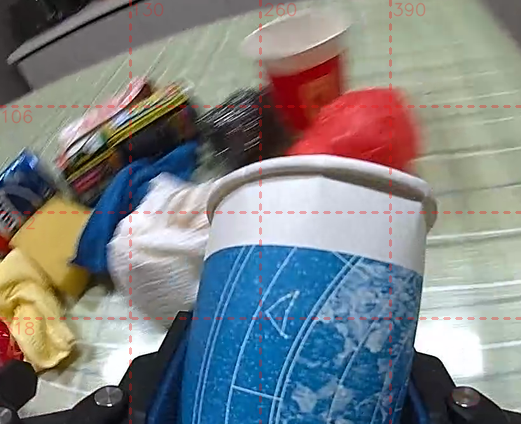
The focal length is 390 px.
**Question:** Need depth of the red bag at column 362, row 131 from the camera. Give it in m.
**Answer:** Roughly 0.206 meters.

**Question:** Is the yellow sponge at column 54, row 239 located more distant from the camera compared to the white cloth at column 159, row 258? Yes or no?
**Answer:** yes

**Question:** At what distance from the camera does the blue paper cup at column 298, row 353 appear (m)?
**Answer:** Estimated at 0.072 meters.

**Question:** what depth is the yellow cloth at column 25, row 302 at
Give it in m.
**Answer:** Its depth is about 0.233 meters.

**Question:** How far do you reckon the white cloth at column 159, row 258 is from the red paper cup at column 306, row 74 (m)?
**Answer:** I'd say 0.150 meters.

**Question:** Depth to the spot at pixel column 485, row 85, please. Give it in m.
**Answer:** Looks like 0.283 meters.

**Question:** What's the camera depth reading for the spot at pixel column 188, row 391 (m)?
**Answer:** Estimated at 0.082 meters.

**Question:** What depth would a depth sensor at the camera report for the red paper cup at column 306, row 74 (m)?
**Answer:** That's 0.248 meters.

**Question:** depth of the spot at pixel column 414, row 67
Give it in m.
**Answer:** About 0.331 meters.

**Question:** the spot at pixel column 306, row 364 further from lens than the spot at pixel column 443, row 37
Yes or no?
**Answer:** no

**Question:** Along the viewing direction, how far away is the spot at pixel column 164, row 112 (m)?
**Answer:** Close to 0.310 meters.

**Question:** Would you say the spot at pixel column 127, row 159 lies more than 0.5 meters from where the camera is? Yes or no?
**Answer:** no

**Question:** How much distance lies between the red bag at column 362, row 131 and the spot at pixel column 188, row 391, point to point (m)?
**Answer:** Best guess: 0.167 meters.

